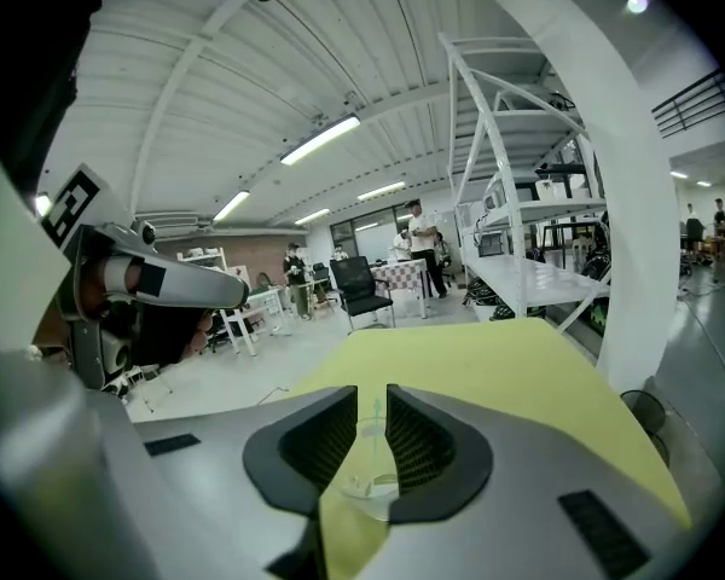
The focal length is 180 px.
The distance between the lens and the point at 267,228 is 4.85 metres.
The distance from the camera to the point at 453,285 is 3.67 metres.
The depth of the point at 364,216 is 4.65 metres.
